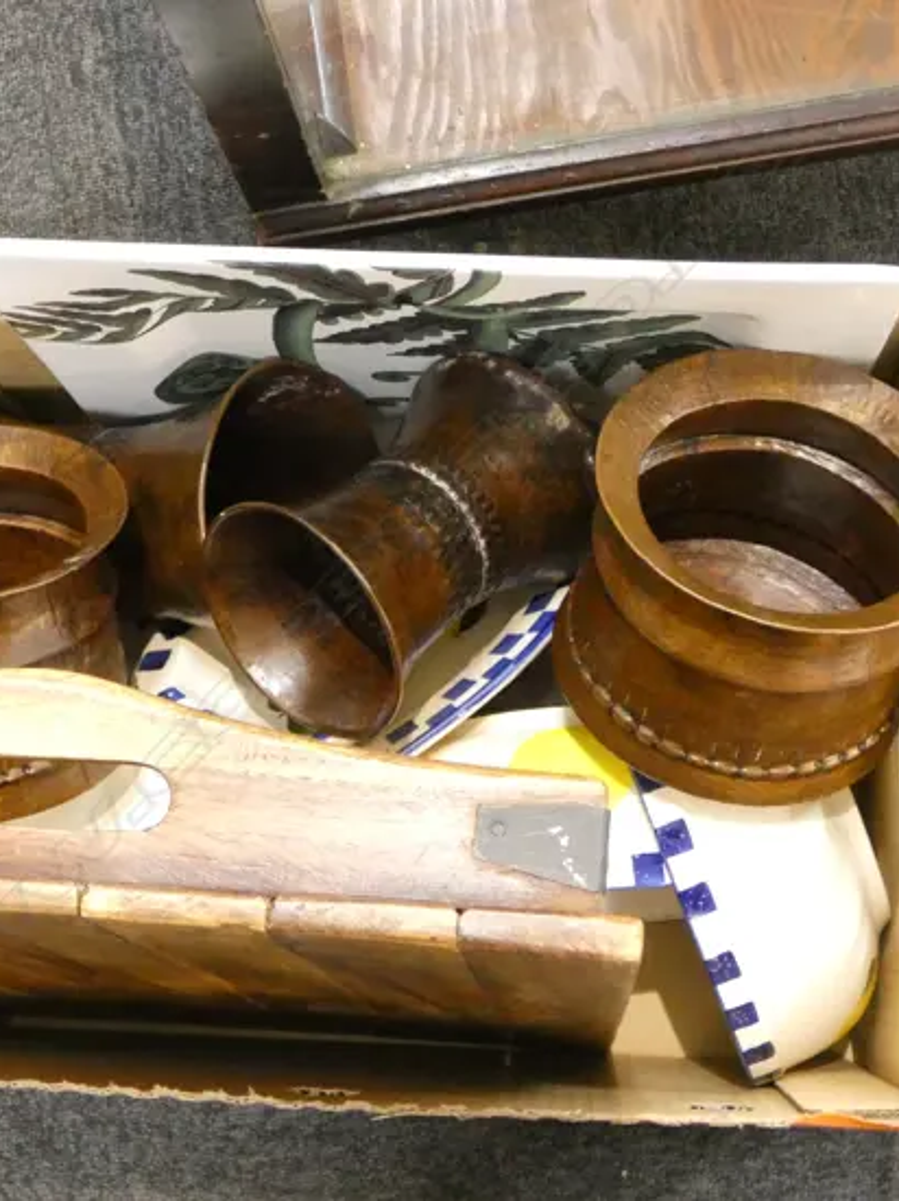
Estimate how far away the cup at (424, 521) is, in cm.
110.8
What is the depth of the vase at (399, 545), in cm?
110.8
